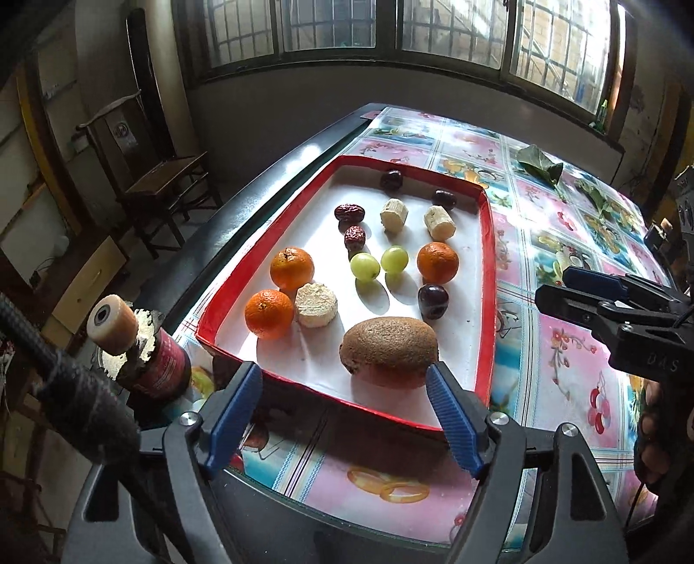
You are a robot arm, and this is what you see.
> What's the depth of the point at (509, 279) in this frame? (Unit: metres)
about 0.237 metres
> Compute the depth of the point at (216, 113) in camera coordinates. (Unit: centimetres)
about 133.8 centimetres
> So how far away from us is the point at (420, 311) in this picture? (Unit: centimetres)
about 21.2 centimetres
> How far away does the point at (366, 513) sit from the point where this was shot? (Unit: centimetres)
about 12.3 centimetres
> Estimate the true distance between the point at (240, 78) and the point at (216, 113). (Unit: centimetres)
about 31.0 centimetres
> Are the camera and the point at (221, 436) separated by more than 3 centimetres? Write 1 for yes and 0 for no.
1
